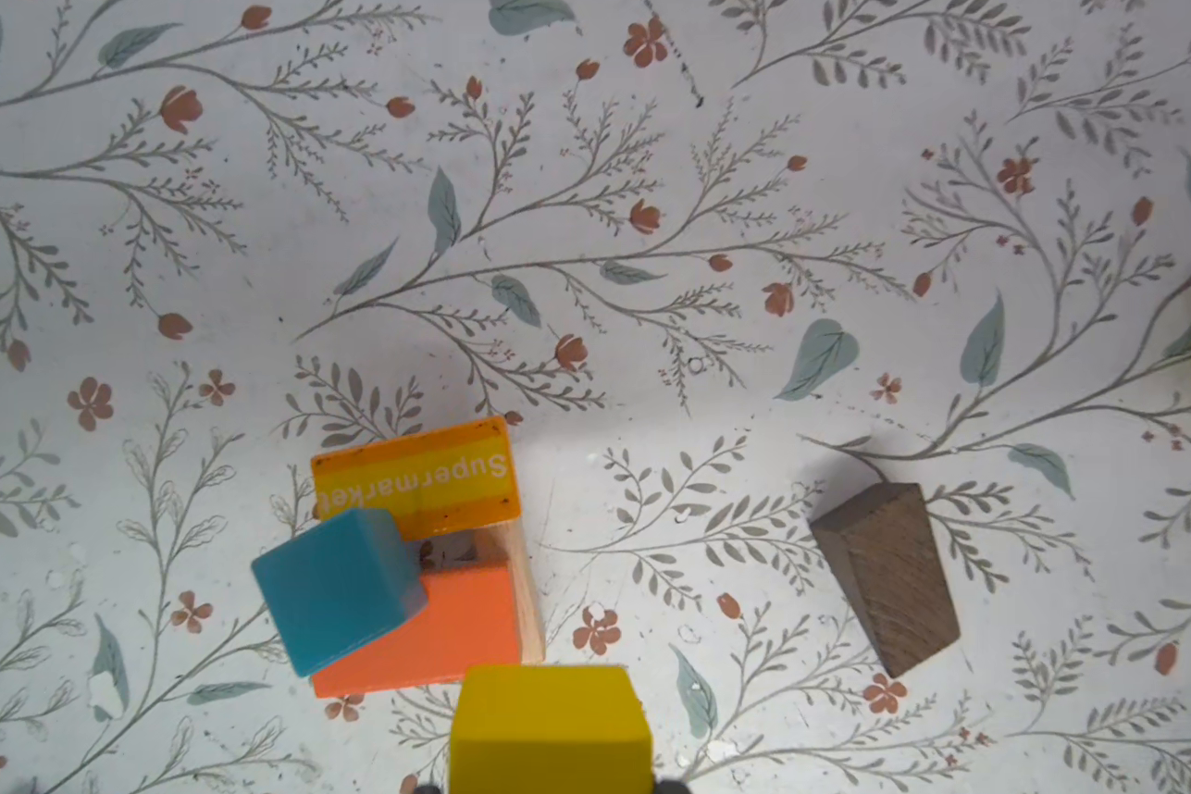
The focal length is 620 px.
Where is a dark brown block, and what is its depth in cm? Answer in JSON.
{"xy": [874, 536], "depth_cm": 20.2}
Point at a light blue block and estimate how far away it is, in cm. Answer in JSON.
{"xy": [338, 582], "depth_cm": 15.2}
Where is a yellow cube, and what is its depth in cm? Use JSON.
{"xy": [553, 752], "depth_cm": 8.7}
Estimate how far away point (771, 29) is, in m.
0.23
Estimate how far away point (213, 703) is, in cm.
22.3
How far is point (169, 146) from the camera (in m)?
0.23
